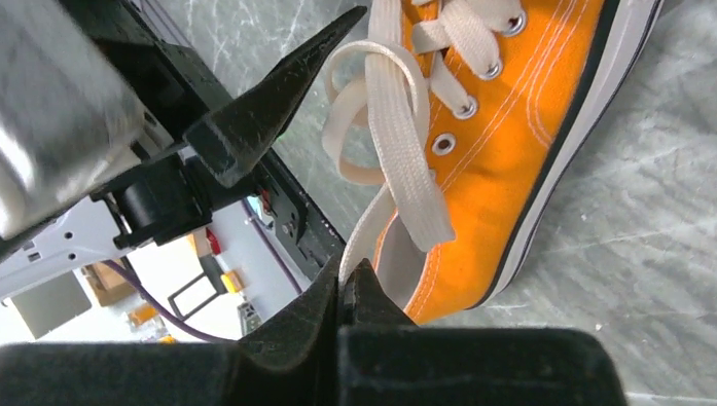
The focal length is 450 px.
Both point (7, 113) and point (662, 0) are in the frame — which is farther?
point (662, 0)

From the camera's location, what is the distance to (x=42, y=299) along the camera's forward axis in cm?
94.3

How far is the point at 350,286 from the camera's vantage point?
0.368 ft

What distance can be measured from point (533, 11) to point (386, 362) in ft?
0.43

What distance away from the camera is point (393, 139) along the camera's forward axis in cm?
13.6

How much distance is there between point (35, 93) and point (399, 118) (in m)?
0.09

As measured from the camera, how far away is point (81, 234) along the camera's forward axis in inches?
15.17

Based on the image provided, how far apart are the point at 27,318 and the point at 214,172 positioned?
1.01 m

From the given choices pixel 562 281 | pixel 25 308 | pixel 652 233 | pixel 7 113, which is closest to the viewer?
pixel 7 113

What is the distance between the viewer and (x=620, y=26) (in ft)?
0.41

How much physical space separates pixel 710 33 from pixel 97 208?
42.5 centimetres

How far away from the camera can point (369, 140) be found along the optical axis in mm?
301

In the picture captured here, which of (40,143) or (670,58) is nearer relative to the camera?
(40,143)

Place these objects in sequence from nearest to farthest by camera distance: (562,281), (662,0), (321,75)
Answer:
(662,0)
(562,281)
(321,75)

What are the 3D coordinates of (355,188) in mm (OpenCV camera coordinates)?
(-2, -11, 346)

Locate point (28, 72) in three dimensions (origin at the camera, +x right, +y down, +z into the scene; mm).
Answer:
(-59, -23, 80)

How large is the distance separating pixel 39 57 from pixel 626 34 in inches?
5.73

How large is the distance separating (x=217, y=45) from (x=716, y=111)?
1.398ft

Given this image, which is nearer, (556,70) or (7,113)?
(7,113)

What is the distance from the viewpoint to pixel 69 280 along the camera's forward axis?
1.01m

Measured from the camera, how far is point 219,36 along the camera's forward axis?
17.14 inches

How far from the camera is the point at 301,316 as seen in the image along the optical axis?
92 millimetres

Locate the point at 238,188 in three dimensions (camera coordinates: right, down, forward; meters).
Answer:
(-0.125, -0.015, 0.470)
